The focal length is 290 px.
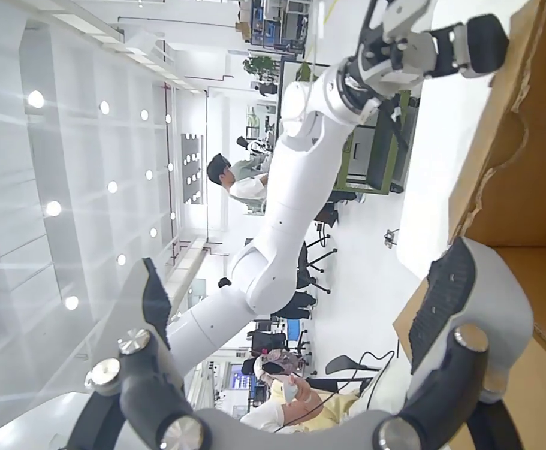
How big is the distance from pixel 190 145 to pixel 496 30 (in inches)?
273.39

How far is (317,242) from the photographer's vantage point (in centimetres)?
406.5

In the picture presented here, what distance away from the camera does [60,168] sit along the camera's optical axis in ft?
15.206

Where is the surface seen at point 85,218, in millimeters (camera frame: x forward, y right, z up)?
(5112, -3203, 102)

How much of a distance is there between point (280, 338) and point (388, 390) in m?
3.902

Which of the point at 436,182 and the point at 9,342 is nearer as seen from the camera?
the point at 436,182

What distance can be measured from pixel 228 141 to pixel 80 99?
8.856 ft

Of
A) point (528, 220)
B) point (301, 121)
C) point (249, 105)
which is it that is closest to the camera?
point (528, 220)

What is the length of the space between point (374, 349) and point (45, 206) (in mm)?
4979

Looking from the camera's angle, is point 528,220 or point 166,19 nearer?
point 528,220

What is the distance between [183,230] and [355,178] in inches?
211.99

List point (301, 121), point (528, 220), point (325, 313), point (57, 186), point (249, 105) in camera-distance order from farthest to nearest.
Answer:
point (249, 105) > point (57, 186) > point (325, 313) > point (301, 121) > point (528, 220)

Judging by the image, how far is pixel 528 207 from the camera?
266 millimetres

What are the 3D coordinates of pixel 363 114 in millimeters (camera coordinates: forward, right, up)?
(354, 111, 139)

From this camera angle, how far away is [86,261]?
16.911ft

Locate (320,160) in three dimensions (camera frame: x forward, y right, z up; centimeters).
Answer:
(40.9, 6.4, 9.0)

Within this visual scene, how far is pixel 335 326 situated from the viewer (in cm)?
317.7

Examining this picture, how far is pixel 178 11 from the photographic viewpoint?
5.140 m

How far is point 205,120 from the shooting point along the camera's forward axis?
6.581 m

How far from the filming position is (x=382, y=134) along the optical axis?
6.531ft

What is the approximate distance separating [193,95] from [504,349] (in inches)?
287.14

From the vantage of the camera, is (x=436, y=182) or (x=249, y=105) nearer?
(x=436, y=182)

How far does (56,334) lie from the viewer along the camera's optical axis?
458.3 cm
